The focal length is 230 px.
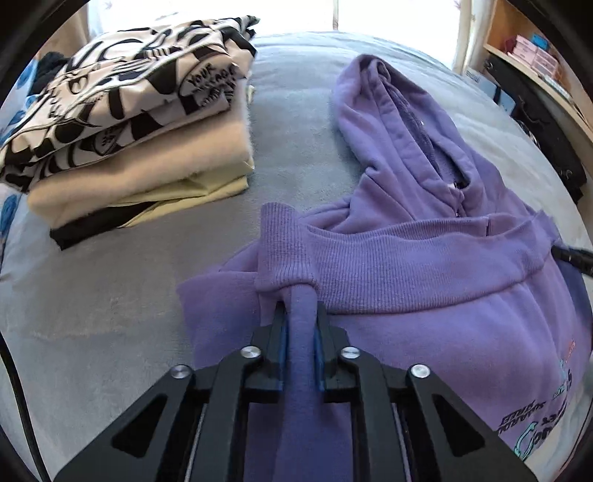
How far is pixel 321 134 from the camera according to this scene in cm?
22.0

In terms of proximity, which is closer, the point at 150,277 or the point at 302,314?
the point at 302,314

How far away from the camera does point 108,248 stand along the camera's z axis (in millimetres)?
158

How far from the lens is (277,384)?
2.49 inches

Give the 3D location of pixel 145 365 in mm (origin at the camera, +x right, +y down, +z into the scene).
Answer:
(-103, 78, 116)

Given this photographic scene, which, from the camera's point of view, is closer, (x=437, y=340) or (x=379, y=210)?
(x=437, y=340)

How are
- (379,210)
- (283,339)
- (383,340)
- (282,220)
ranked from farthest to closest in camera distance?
(379,210) → (282,220) → (383,340) → (283,339)

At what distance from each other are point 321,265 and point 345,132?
0.152 m

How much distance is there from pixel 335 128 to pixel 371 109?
57 mm

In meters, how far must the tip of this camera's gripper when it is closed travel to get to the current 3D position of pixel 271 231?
0.048

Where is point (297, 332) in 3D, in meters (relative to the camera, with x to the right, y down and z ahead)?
(0.001, 0.035, 0.093)

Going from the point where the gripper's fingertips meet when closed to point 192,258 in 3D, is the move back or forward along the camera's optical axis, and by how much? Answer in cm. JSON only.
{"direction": "forward", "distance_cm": 2.8}

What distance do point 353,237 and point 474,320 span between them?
0.338 ft

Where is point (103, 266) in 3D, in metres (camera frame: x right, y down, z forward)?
(-0.170, 0.013, 0.149)

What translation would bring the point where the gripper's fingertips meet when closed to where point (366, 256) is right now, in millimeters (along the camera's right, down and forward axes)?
(43, -31, 3)

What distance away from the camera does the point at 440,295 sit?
0.117m

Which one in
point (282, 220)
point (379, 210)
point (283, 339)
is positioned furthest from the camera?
point (379, 210)

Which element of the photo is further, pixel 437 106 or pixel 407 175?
pixel 437 106

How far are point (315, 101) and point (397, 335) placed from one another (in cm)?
29.0

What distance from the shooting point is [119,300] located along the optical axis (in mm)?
137

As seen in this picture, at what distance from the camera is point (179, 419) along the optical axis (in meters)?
0.043

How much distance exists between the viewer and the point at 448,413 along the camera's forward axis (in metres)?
0.043

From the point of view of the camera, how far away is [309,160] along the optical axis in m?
0.201

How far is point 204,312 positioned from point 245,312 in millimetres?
26

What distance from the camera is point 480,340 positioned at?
99 mm

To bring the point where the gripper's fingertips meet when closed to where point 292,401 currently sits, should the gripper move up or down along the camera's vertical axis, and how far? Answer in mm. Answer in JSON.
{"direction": "down", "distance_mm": 30}

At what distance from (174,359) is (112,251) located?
0.116 meters
